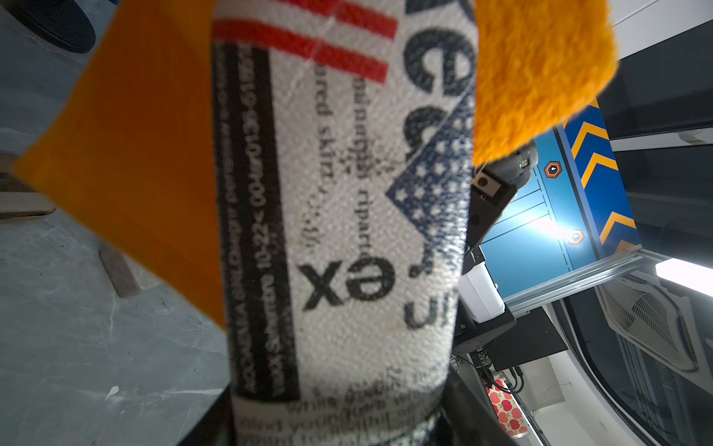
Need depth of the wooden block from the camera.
301 mm

